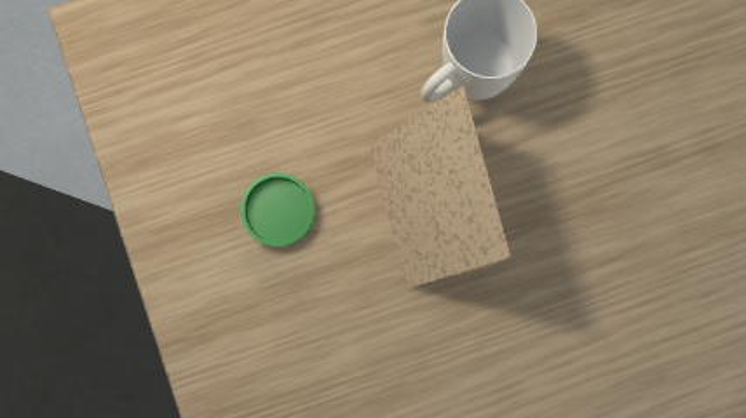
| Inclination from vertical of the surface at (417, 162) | 34 degrees |
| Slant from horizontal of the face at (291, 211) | 0 degrees |
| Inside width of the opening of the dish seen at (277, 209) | 0.056m |
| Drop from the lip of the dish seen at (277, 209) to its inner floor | 0.011m |
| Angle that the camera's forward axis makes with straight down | 8 degrees |
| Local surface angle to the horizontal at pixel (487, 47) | 0 degrees |
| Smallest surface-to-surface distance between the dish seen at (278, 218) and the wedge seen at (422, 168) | 0.059m |
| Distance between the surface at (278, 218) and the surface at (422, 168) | 0.137m |
